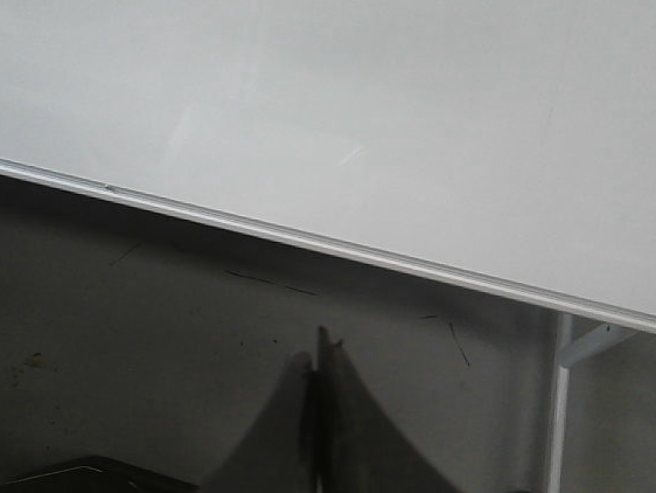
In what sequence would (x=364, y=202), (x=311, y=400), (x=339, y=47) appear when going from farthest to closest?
(x=364, y=202), (x=339, y=47), (x=311, y=400)

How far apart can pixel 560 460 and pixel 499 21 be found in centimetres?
81.9

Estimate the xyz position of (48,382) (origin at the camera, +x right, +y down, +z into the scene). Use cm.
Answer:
(-54.4, 26.4, 111.6)

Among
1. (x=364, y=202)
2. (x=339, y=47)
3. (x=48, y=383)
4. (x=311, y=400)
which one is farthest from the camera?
(x=48, y=383)

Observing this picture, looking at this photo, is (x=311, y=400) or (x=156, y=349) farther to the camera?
(x=156, y=349)

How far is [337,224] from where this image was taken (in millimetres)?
491

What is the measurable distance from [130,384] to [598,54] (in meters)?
1.007

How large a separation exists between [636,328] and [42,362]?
3.466ft

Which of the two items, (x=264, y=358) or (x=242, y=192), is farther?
(x=264, y=358)

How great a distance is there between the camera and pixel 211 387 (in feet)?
3.668

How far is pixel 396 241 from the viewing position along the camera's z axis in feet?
1.597

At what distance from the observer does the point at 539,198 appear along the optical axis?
1.440 feet

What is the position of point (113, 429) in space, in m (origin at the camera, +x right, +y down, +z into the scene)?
(-0.402, 0.343, 1.081)

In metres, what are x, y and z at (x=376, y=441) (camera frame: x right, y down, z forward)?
(0.007, 0.026, 0.079)

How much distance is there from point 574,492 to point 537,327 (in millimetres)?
303

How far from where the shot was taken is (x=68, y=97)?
47.5 centimetres

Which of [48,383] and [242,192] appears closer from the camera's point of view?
[242,192]

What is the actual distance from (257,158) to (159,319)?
0.788m

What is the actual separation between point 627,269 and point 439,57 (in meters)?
0.221

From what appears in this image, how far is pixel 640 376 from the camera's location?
1.143 meters

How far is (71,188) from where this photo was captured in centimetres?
52.7

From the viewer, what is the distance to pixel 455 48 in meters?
0.391

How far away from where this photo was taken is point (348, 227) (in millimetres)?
489
